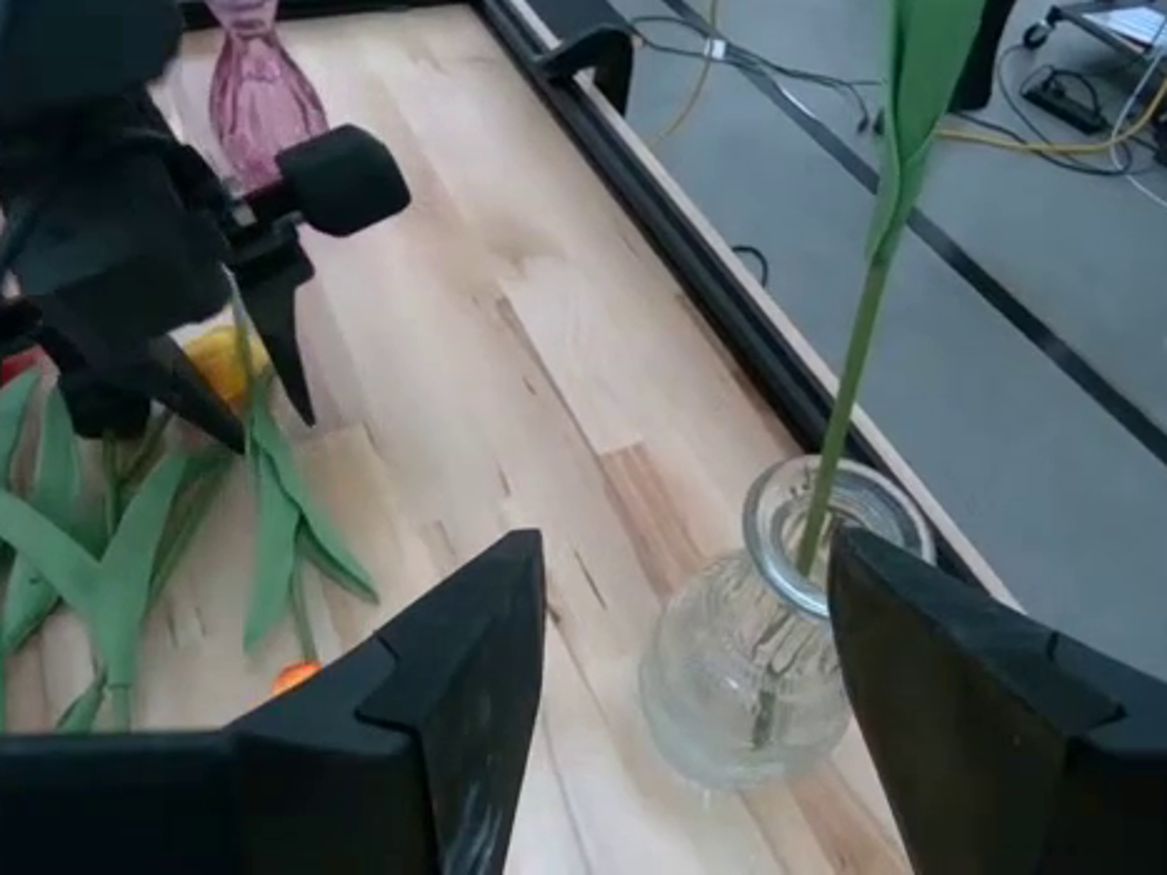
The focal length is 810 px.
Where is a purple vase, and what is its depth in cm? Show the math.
Position in the image: (266, 111)
Endpoints: (211, 88), (294, 60)
Span in pixels = √((294 - 211)² + (88 - 60)²) = 88 px
Real span ≈ 4.5 cm
Distance from the camera = focal length × real span / span in pixels = 810 × 4.5 / 88 = 41.4 cm
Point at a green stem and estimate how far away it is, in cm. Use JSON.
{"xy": [870, 298], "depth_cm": 18.4}
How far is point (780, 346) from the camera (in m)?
0.41
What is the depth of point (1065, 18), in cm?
262.3
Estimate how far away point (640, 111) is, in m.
2.17
